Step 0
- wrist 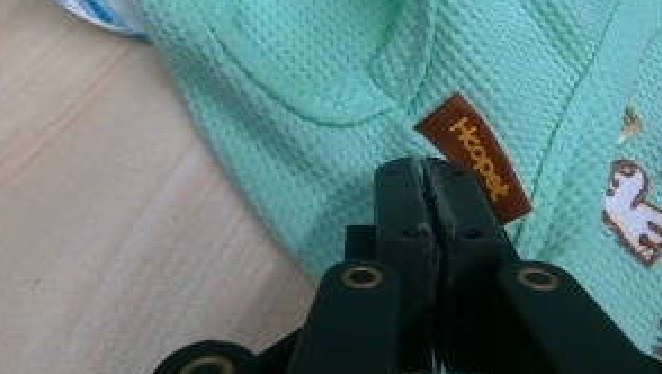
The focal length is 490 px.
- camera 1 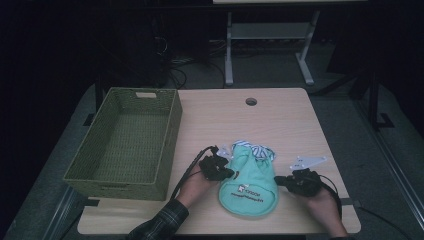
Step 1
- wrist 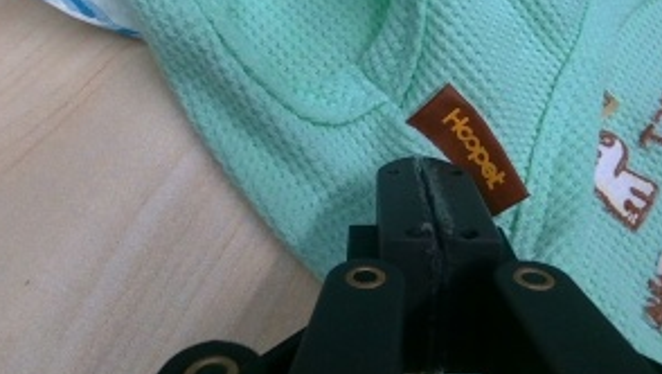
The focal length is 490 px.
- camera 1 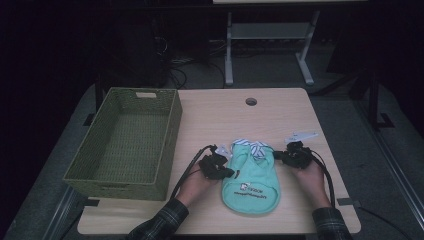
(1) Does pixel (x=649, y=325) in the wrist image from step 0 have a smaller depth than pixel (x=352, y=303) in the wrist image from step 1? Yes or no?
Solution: No.
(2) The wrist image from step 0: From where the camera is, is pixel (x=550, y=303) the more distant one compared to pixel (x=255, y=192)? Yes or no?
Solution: No.
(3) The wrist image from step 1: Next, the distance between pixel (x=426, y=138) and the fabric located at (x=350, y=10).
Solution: Roughly 4.0 centimetres.
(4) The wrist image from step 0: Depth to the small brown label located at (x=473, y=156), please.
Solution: Roughly 9.8 centimetres.
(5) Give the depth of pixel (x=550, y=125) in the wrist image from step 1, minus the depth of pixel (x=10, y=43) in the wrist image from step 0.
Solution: -2.5 centimetres.
